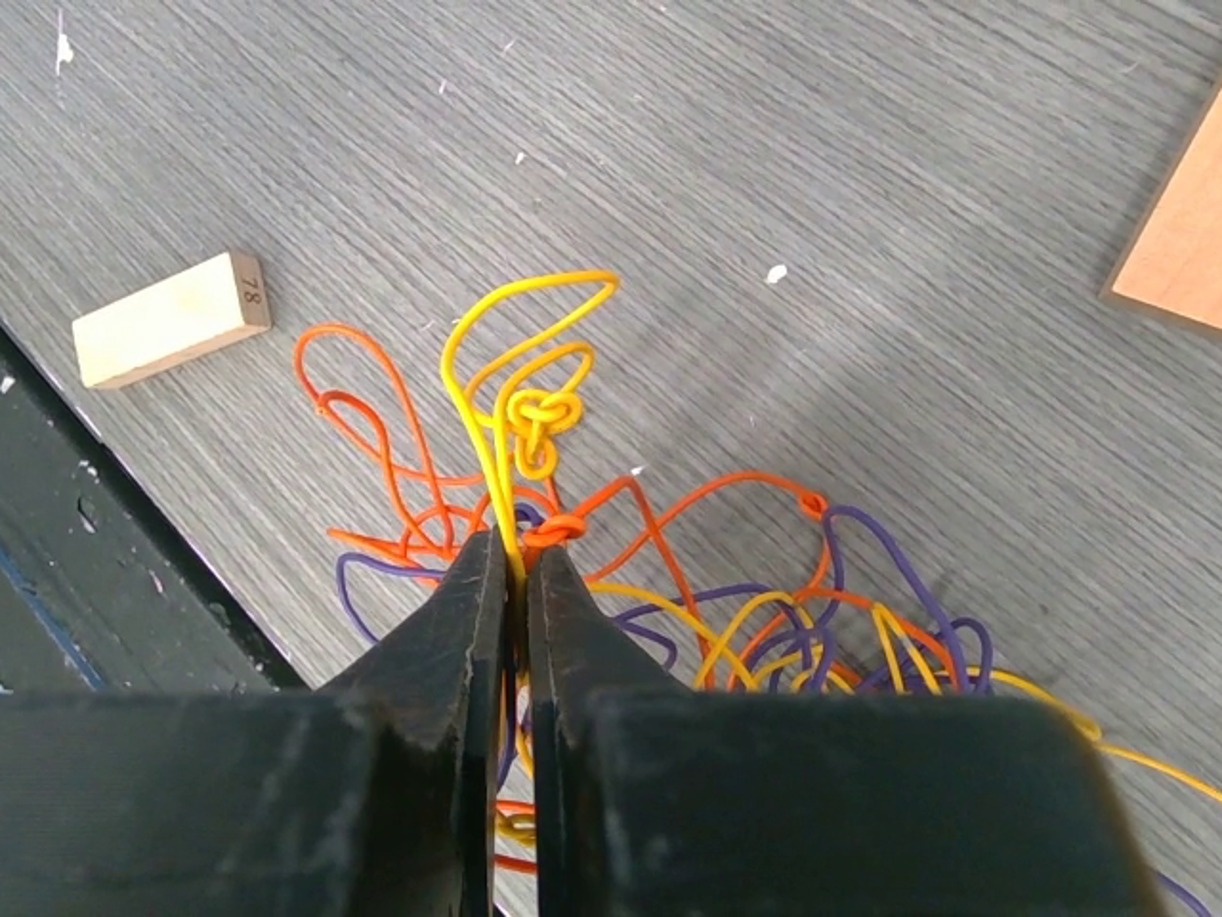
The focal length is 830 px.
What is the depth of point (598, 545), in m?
0.230
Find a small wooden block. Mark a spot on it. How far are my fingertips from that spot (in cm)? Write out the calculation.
Where the fingertips would meet: at (516, 555), depth ≈ 14.9 cm
Small wooden block: at (199, 310), depth ≈ 26.5 cm
Forward = object depth − fingertip depth = 26.5 − 14.9 = 11.6 cm
Right of the fingertips ≈ -10.5 cm
Down from the fingertips ≈ -6.6 cm
Distance = √(forward² + right² + down²) = √(11.6² + (-10.5)² + (-6.6)²) = 17.0 cm
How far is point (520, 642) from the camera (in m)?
0.122
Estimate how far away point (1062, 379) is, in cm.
18.5
